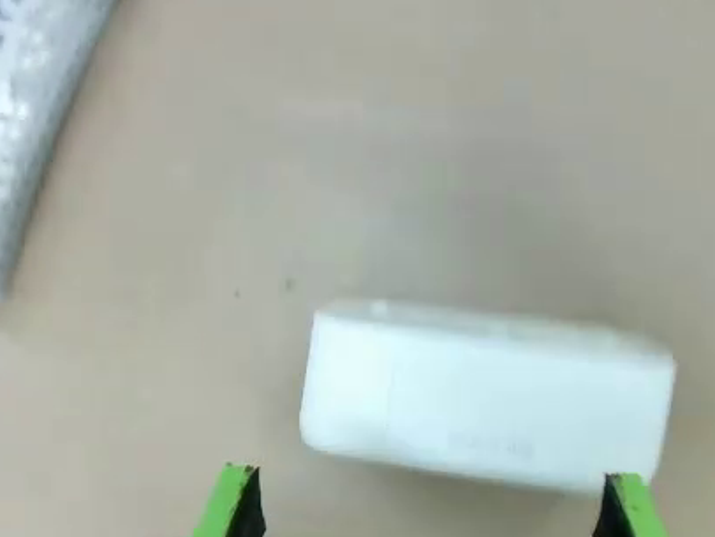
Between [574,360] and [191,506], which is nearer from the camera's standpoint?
[574,360]

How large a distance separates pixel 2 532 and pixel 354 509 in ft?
0.756

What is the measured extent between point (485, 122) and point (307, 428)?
5.95 inches

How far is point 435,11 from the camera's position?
271 mm

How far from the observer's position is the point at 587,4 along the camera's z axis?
26.0 cm

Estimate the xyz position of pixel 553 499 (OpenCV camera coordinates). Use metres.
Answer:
(0.094, 0.111, 0.283)

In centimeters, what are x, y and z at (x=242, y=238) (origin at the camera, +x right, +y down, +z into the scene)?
(-5.4, -1.4, 29.4)

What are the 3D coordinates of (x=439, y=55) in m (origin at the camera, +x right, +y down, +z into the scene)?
(0.036, -0.096, 0.273)

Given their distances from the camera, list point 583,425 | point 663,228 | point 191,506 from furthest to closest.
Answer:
1. point 191,506
2. point 663,228
3. point 583,425

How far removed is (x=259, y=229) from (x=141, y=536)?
0.597 ft

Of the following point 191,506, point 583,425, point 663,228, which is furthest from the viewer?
point 191,506

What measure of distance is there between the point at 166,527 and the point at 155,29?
259mm

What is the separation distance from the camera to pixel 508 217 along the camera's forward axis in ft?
0.902

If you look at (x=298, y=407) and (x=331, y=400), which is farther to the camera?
(x=298, y=407)

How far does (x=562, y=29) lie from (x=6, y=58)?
24.6cm

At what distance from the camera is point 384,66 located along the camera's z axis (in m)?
0.277

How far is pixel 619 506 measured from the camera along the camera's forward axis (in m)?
0.119

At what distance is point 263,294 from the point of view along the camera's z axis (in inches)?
11.61

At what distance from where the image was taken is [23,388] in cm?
32.1

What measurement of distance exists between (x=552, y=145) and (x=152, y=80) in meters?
0.193

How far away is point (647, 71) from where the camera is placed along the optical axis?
0.259 m

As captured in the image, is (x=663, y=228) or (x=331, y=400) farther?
(x=663, y=228)

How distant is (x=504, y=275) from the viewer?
10.92 inches
